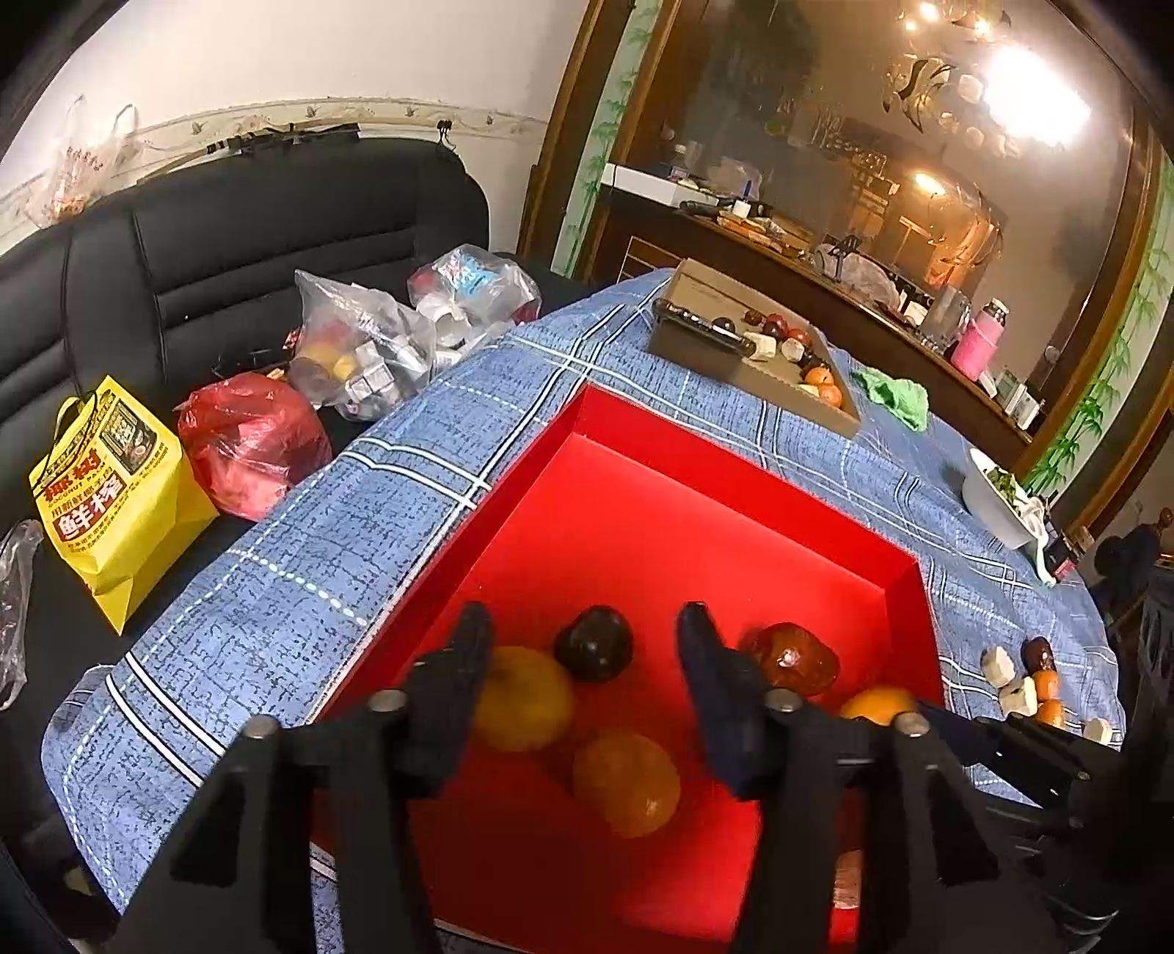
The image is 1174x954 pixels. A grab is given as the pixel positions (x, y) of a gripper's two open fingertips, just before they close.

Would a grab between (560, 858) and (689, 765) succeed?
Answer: Yes

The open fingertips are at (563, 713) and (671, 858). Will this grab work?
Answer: No

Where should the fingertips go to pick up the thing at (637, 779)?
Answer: [[614, 878], [619, 702]]

